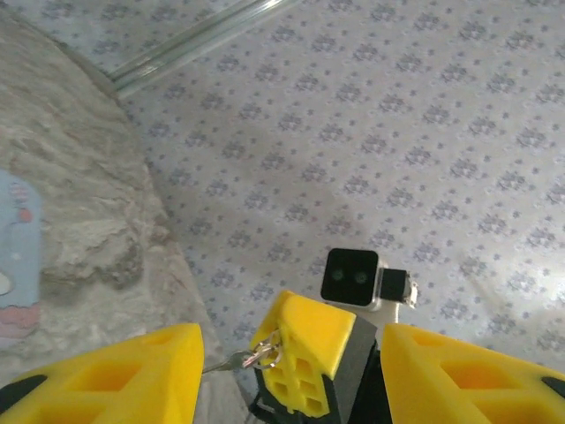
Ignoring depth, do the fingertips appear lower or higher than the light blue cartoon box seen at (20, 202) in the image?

Lower.

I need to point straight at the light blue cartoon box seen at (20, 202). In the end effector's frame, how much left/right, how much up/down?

Left 209 millimeters, then down 36 millimeters.

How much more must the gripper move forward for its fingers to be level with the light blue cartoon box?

171 millimeters.

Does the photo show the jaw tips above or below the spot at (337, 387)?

Above.

